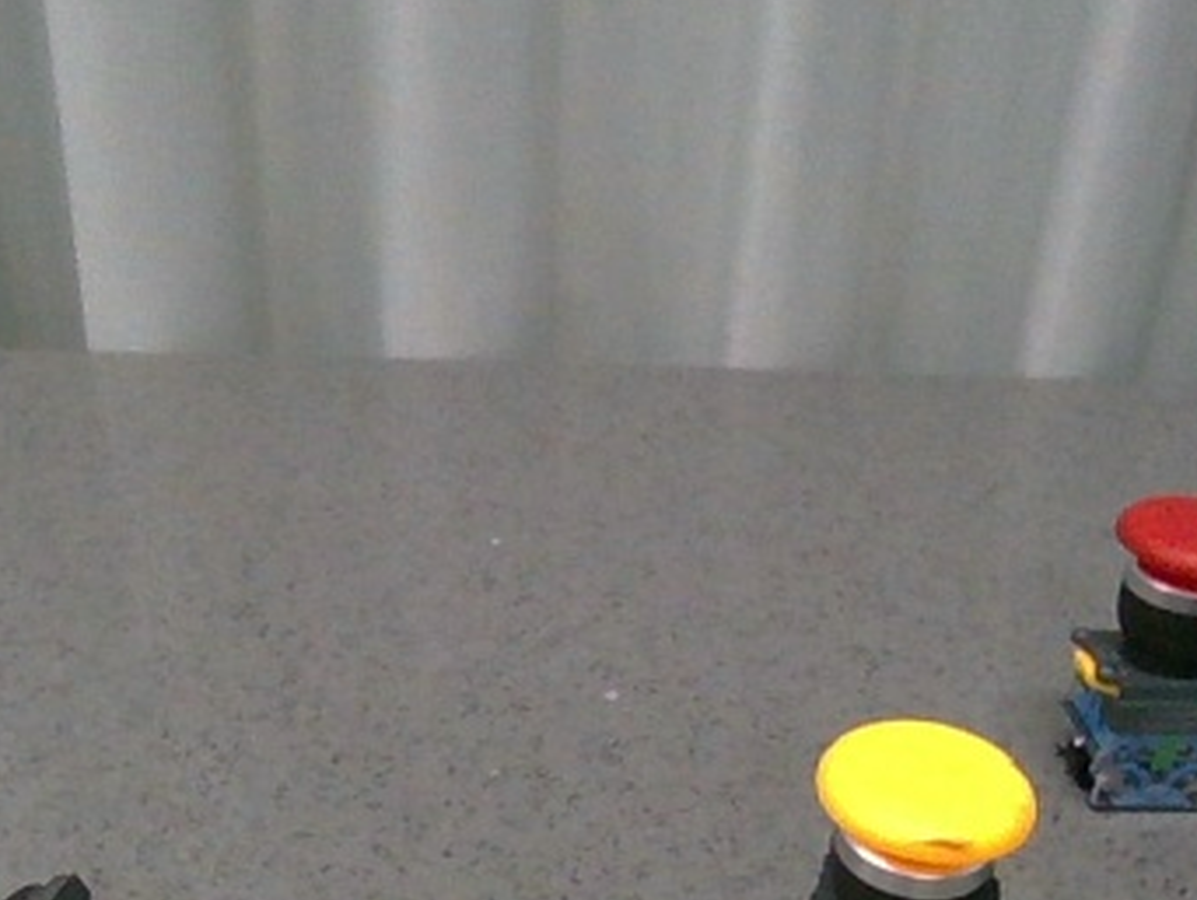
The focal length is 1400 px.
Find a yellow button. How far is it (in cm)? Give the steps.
Position in the image: (929, 796)
Opposite edges: (820, 798), (1034, 798)
Span in the image = 1034 - 820 = 214 px
Real span ≈ 3.7 cm
Depth = focal length · real span / span in the image = 1400 · 3.7 / 214 = 24.2 cm
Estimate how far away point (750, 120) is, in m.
0.612
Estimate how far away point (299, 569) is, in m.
0.480
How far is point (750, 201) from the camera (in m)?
0.627
